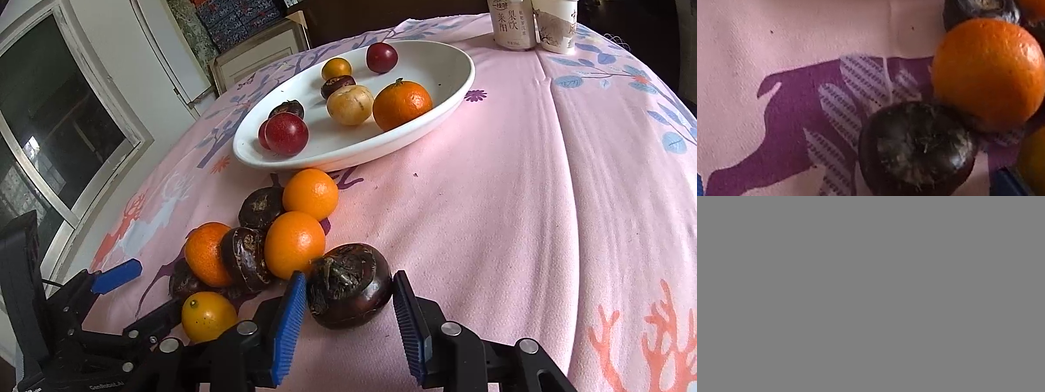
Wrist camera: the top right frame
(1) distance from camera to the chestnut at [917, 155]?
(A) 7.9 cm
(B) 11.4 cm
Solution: B
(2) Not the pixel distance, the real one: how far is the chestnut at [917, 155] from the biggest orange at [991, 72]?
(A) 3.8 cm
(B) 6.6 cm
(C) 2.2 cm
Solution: A
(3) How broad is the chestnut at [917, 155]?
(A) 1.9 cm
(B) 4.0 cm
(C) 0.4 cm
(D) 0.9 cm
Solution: B
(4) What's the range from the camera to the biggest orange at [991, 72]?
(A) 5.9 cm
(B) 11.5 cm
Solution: B
